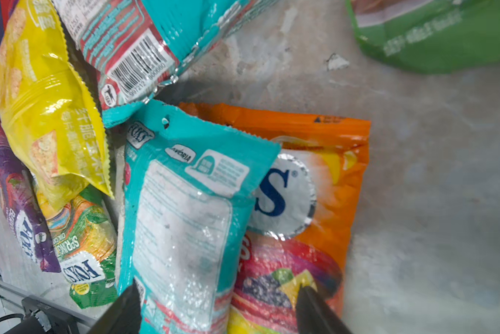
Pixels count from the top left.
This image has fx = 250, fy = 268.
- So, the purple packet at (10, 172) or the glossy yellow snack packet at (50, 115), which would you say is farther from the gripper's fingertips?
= purple packet
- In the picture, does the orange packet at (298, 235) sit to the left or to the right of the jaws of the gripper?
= right
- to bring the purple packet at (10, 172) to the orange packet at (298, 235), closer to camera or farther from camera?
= closer
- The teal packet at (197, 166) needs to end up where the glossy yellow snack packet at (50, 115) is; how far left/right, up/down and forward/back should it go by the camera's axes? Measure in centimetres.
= 9.2 left, then 2.7 up, then 4.2 forward
